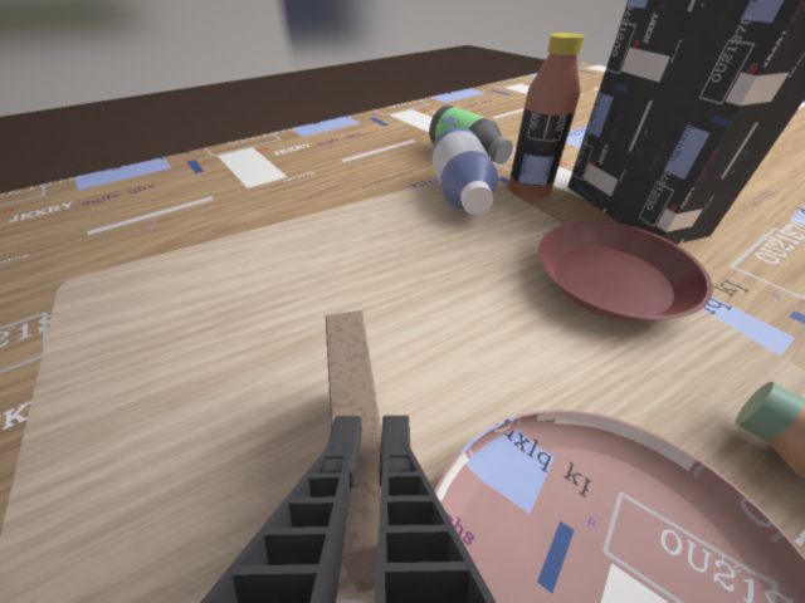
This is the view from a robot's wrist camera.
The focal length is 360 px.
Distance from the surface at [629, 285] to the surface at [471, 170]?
Around 17.9 centimeters
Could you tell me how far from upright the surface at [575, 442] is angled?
Around 69 deg
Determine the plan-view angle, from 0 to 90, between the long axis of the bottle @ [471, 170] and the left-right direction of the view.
Around 86 deg
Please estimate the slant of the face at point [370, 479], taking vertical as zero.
Around 90 deg
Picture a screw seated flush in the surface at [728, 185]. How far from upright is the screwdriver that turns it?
Around 90 deg
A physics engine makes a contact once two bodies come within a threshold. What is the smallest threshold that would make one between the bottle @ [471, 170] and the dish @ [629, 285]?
Around 6.3 centimeters
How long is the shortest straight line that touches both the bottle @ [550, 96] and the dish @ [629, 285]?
Around 9.2 centimeters
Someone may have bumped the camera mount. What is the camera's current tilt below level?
Around 44 deg
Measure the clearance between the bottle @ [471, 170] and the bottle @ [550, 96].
Around 3.1 centimeters
